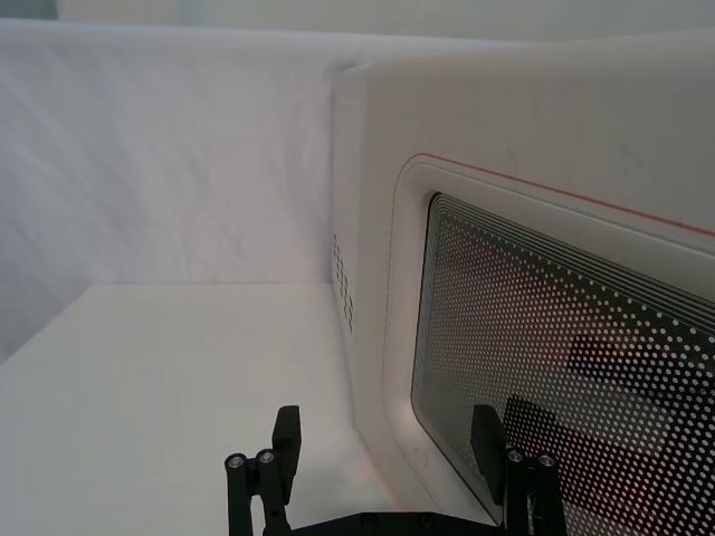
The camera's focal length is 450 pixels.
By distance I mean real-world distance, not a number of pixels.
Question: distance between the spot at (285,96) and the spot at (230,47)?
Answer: 7.1 cm.

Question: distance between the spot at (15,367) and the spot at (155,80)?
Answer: 30.3 cm.

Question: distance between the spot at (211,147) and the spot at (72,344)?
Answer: 24.4 cm.

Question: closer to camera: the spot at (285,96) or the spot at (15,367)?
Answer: The spot at (15,367).

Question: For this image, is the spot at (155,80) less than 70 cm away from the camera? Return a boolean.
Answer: True

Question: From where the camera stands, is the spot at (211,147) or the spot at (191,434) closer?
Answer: The spot at (191,434).

